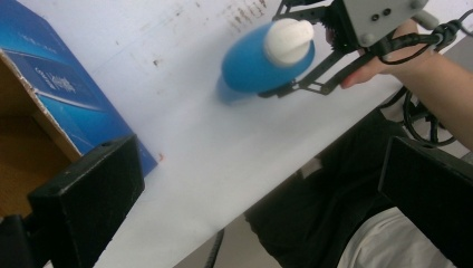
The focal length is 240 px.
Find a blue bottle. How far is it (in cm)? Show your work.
Pixel: (270, 57)
Edges: (257, 29), (282, 84)
Apparent size = √((282 - 257)² + (84 - 29)²) = 60 px
Physical size ≈ 4.9 cm
Depth = focal length × physical size / apparent size = 240 × 4.9 / 60 = 19.6 cm
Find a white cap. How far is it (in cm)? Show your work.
Pixel: (289, 36)
Edges: (288, 19), (288, 66)
Apparent size = 66 - 19 = 47 px
Physical size ≈ 3.3 cm
Depth = focal length × physical size / apparent size = 240 × 3.3 / 47 = 16.9 cm
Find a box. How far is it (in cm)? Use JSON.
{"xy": [61, 118], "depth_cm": 19.4}
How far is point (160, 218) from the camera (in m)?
0.363
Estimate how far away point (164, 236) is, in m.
0.366
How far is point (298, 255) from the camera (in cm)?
51.8
